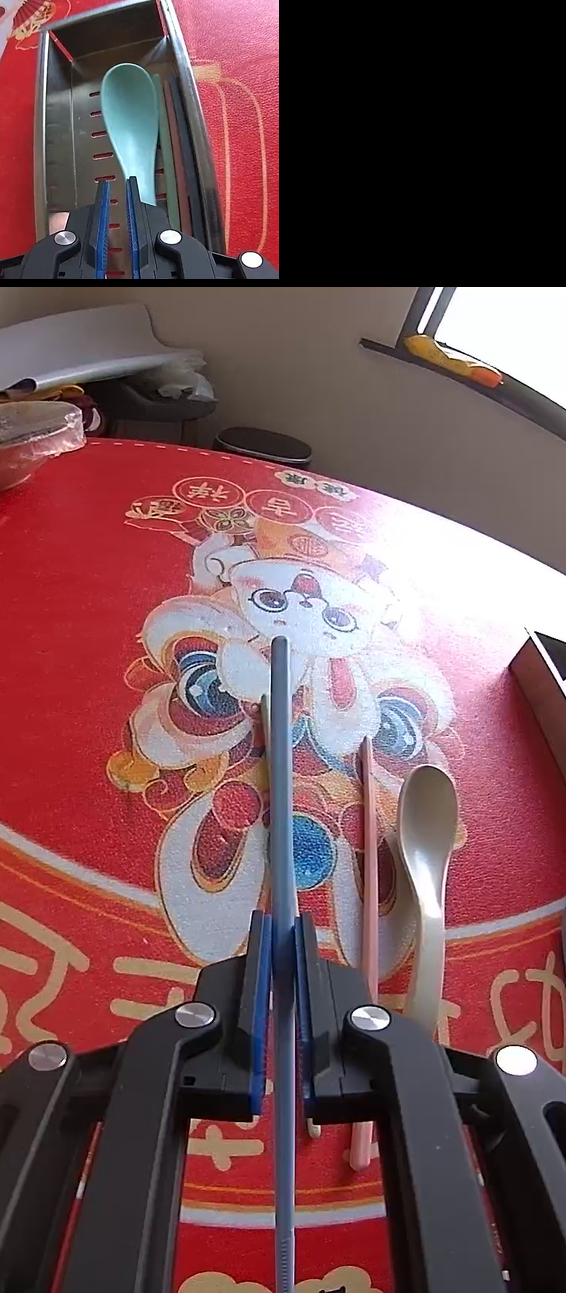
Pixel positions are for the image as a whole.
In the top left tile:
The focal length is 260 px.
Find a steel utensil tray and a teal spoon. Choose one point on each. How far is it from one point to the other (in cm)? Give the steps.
Steel utensil tray: at (53, 117), depth ≈ 16.2 cm
Teal spoon: at (130, 112), depth ≈ 16.6 cm
Difference in the image plane ≈ 5.0 cm
Depth difference = 16.6 - 16.2 = 0.4 cm
Distance = sqrt(difference in the image plane^2 + depth difference^2) = sqrt(5.0^2 + 0.4^2) = 5.0 cm
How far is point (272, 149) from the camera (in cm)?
14.3
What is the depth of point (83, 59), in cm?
20.6
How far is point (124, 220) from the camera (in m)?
0.155
